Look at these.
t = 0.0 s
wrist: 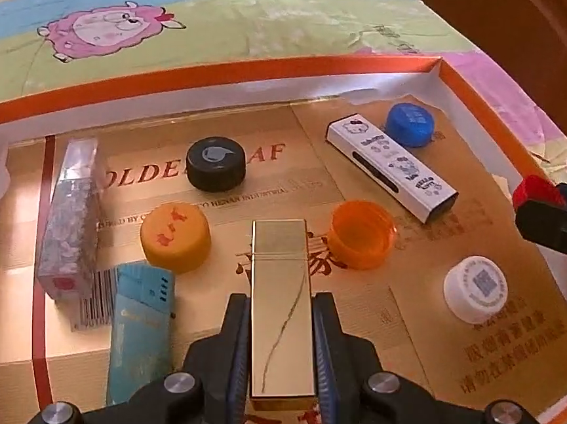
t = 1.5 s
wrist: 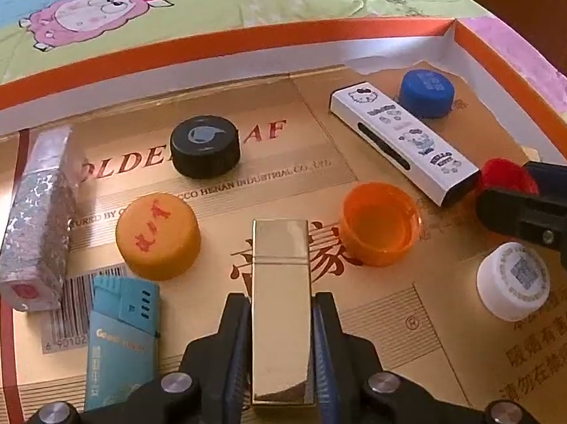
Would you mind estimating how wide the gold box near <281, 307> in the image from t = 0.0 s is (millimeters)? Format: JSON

{"estimate_mm": 17}

